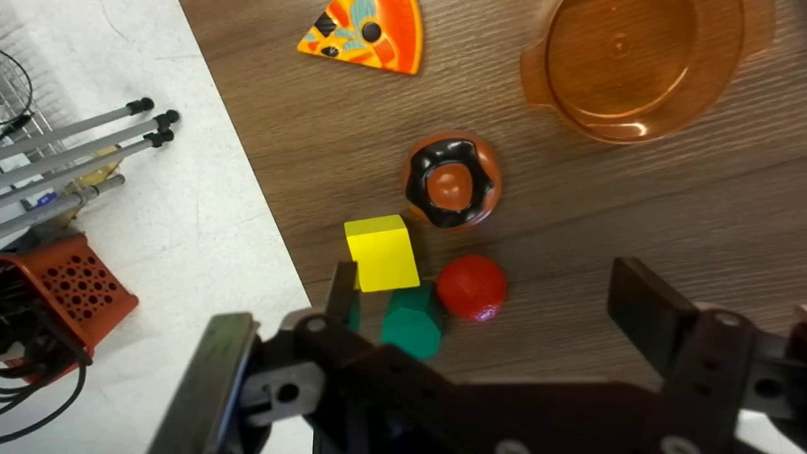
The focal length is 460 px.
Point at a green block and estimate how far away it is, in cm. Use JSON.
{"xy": [413, 322], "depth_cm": 28.4}
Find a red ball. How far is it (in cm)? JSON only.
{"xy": [471, 287], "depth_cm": 27.4}
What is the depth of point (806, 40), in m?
0.23
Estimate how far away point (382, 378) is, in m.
0.09
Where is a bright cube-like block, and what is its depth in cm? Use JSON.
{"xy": [383, 255], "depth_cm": 28.5}
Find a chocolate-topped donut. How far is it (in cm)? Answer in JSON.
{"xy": [450, 180], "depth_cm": 26.1}
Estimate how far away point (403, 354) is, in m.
0.10
